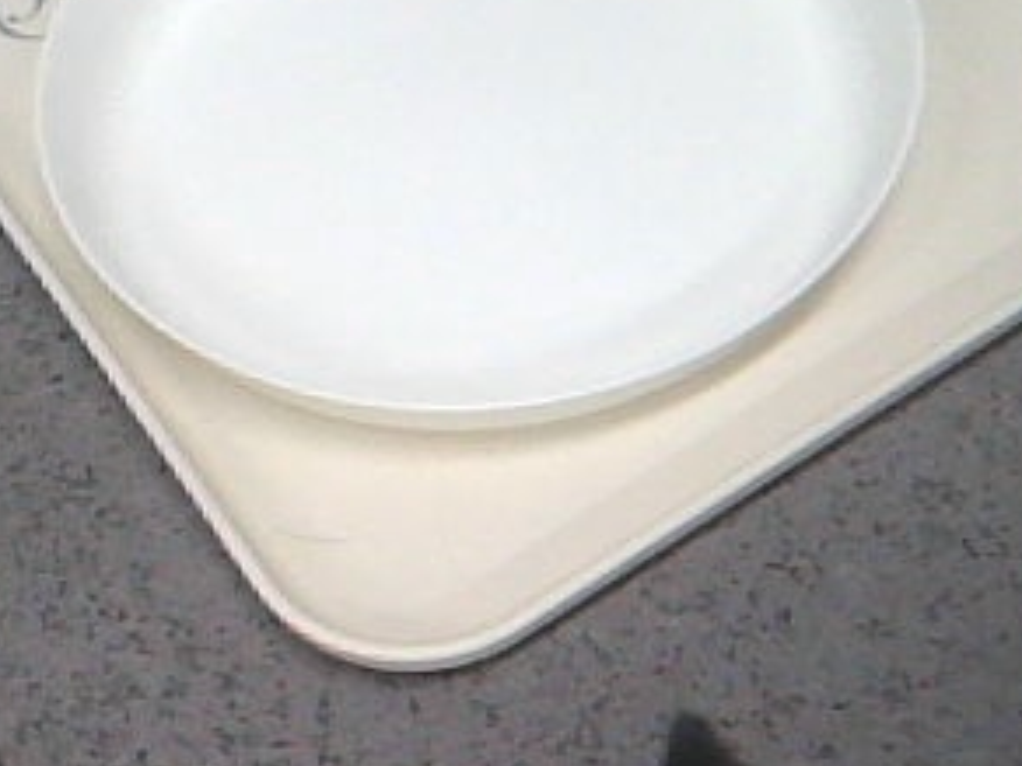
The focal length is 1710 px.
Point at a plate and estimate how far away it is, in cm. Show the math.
Pixel: (467, 92)
Edge pixels: (40, 96), (918, 96)
Span in pixels = 918 - 40 = 878 px
Actual span ~ 18.2 cm
Distance = focal length * actual span / span in pixels = 1710 * 18.2 / 878 = 35.4 cm
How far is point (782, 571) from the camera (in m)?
0.310
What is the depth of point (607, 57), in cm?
37.6
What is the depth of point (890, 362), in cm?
32.8
